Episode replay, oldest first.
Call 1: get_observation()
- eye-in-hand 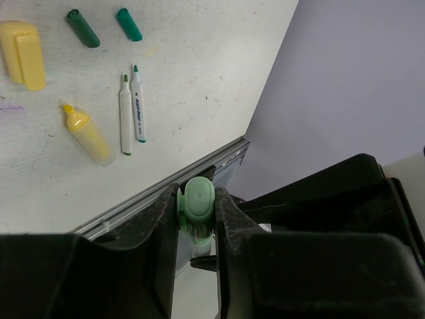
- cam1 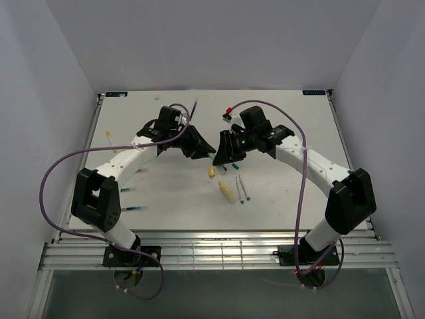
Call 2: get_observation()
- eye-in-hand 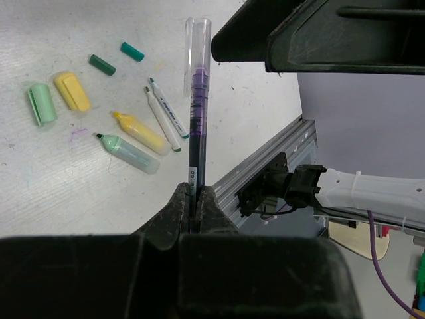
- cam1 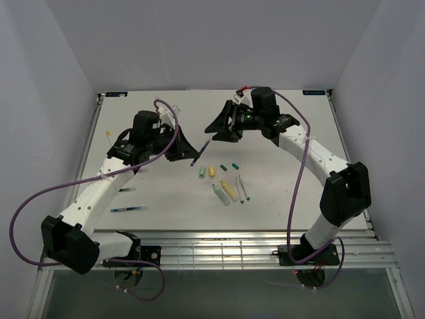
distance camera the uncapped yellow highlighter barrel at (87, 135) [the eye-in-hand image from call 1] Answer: About 10.6 inches
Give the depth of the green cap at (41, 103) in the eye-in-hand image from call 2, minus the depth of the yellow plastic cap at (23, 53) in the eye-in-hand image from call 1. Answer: 3.8 inches
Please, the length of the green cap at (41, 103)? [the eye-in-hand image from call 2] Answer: About 1.7 inches
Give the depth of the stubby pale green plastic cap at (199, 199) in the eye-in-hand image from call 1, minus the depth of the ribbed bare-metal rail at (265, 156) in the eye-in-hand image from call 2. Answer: -19.9 inches
